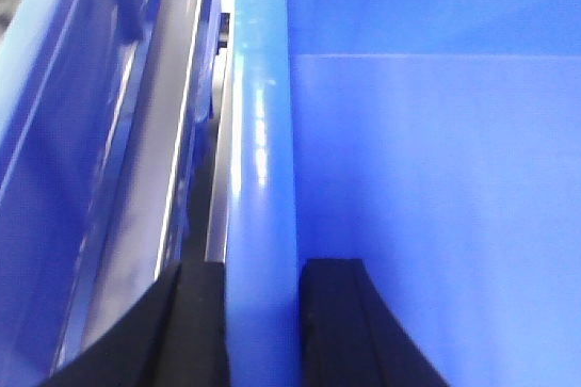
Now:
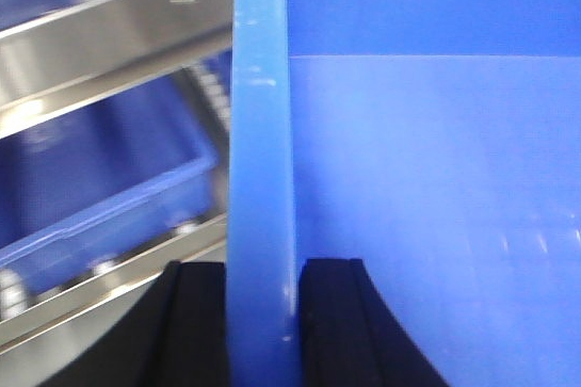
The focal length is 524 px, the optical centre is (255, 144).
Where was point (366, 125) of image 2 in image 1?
[396, 119]
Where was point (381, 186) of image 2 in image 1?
[412, 180]
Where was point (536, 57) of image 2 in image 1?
[565, 51]
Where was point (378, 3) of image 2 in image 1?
out of view
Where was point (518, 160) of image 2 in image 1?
[549, 154]
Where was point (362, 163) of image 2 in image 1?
[393, 157]
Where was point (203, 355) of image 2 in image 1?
on the gripper
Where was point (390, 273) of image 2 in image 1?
[425, 267]
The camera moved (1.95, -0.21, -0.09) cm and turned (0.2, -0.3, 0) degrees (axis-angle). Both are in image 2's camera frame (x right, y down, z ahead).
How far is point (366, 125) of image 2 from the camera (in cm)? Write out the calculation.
Match in image 1: (396, 119)
Lens distortion: small
With the camera's turn undone = (396, 119) rotated by (-0.2, 0.3, 0) degrees = (399, 121)
Shift in x = 399 − 366 = 33 px
Pixels from centre = 399 − 255 = 144 px
Depth = (focal length × move right − pixels from centre × move ahead) / shift = (524 × 1.95 − 144 × (-0.09)) / 33 = (1021.8 − (-12.96)) / 33 = 1034.76 / 33 = 31.4 cm
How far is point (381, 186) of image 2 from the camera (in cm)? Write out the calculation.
Match in image 1: (412, 180)
Lens distortion: small
With the camera's turn undone = (412, 180) rotated by (-0.2, 0.3, 0) degrees = (415, 182)
Shift in x = 415 − 381 = 34 px
Pixels from centre = 415 − 255 = 160 px
Depth = (focal length × move right − pixels from centre × move ahead) / shift = (524 × 1.95 − 160 × (-0.09)) / 34 = (1021.8 − (-14.4)) / 34 = 1036.2 / 34 = 30.5 cm
